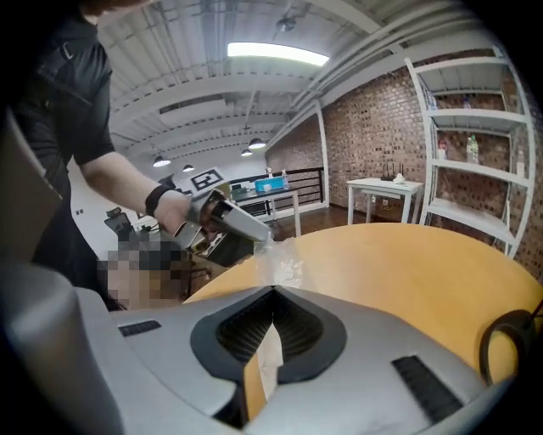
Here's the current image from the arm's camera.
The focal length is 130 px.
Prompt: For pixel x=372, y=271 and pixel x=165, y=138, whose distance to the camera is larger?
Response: pixel x=165, y=138

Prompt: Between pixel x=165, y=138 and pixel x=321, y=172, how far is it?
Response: about 15.5 ft

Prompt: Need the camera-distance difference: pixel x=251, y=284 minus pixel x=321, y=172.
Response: about -8.7 ft

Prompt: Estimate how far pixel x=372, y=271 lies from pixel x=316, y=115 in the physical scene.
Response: about 11.8 ft

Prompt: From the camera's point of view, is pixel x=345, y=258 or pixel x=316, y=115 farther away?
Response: pixel x=316, y=115

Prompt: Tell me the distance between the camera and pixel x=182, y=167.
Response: about 14.9 ft

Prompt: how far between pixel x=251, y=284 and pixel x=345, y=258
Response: about 0.7 ft

